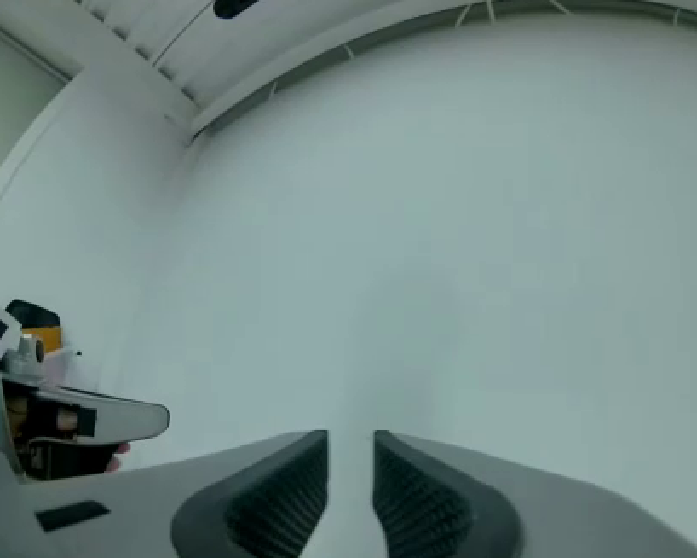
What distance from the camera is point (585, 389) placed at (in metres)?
0.30

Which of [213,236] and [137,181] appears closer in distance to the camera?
[213,236]

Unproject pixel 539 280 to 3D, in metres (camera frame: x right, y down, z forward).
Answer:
(0.344, -0.003, 0.403)

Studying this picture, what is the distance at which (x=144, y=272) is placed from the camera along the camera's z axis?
1.34 meters

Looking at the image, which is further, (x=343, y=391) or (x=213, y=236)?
(x=213, y=236)

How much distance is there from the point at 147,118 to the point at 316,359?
2074mm

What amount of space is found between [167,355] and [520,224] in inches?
47.09

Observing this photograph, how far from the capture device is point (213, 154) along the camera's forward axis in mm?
1488

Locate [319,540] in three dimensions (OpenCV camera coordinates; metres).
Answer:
(-0.060, 0.515, 0.363)

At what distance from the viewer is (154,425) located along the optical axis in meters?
0.14

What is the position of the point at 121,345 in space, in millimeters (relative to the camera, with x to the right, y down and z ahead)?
(-1302, 350, 1166)

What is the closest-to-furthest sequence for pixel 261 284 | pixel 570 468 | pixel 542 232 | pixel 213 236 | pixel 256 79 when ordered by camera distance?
pixel 570 468 → pixel 542 232 → pixel 261 284 → pixel 213 236 → pixel 256 79

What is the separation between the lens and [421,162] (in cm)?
65.1

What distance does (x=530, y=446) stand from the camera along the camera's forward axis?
11.86 inches

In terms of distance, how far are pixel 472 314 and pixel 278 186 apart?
2.611 ft

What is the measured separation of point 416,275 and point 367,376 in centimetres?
22.9

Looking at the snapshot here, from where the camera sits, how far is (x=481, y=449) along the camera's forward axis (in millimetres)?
335

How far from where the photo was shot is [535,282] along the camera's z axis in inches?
15.96

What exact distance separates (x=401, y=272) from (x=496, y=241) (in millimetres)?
205

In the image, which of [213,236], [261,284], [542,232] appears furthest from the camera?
[213,236]

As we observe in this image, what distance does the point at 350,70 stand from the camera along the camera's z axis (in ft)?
3.72

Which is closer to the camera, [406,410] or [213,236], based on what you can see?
[406,410]

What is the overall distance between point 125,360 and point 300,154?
1.34 metres
